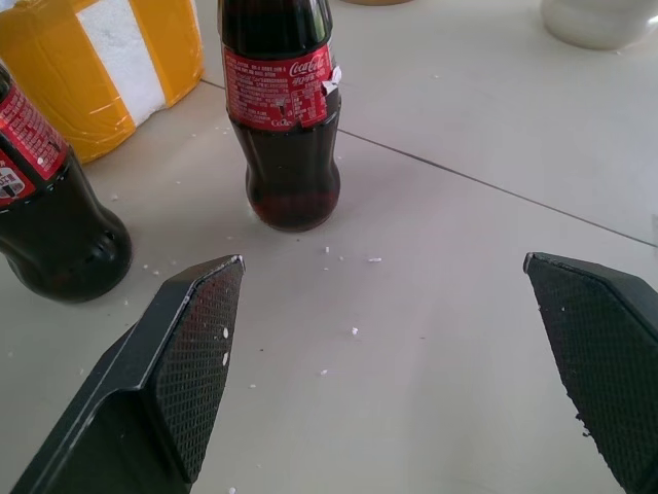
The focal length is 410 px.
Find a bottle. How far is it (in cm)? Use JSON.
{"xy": [282, 74], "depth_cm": 17.1}
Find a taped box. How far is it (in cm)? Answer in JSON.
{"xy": [99, 64], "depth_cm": 25.5}
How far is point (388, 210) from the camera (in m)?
0.269
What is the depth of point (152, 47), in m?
0.283
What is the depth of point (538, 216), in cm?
26.6
